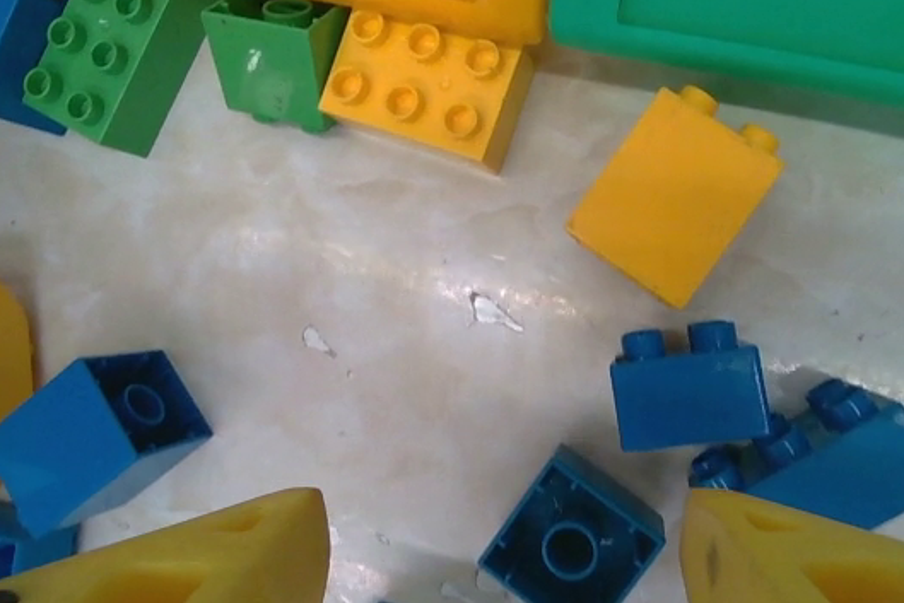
Query: The yellow block located at (680, 188) should sit in the middle of the final image. Adding canvas is not allowed, only trimming: which side, right or left?
Result: left
Query: If the yellow brick located at (445, 91) were knocked directly away from the small green brick located at (108, 77), would it slide toward the left or right edge of the picture?
Result: right
Query: To move the view from the yellow brick located at (445, 91) over to the yellow block located at (680, 188), should the frame pan left or right?
Result: right
Query: If a robot sorting these two by position mixed up its rule and ordered them right-to-left instead of left-to-right, which comes first, the small green brick located at (108, 77) or the blue brick located at (578, 542)?
Result: the blue brick
